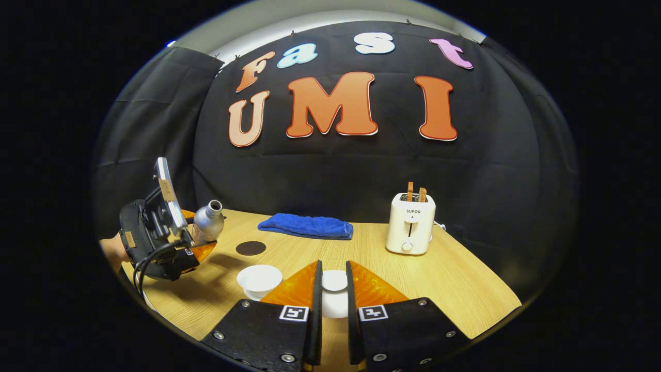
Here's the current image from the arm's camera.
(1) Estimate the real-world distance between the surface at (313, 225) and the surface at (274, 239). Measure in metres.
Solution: It's about 0.166 m.
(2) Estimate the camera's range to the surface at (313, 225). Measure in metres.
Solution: 0.623 m or so.
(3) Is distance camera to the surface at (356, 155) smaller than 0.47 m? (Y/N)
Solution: N
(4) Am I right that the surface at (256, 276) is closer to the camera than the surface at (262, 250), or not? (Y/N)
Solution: Y
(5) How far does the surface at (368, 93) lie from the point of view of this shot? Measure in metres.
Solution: Looks like 0.502 m.
